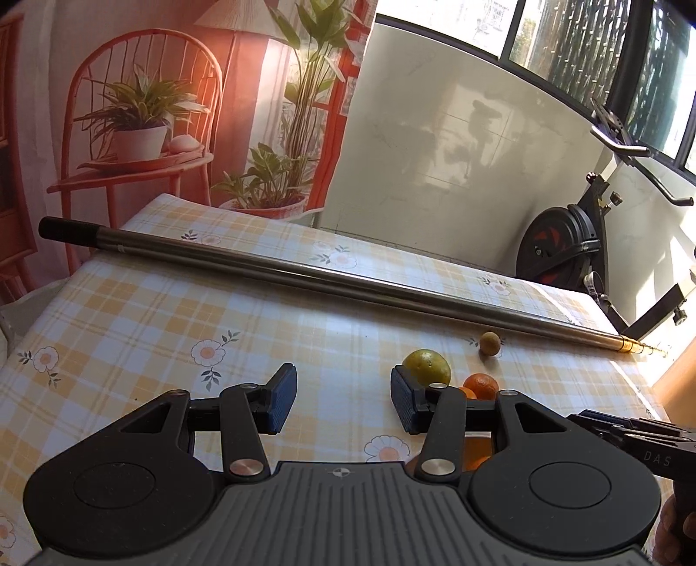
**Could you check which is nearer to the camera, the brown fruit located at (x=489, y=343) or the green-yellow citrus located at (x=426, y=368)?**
The green-yellow citrus.

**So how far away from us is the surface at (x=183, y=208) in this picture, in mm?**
460 mm.

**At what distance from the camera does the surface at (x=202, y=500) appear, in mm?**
48 mm.

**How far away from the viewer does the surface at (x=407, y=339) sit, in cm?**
34.8 cm.

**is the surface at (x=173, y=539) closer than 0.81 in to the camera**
No.

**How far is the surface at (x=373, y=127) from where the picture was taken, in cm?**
121.1 cm.

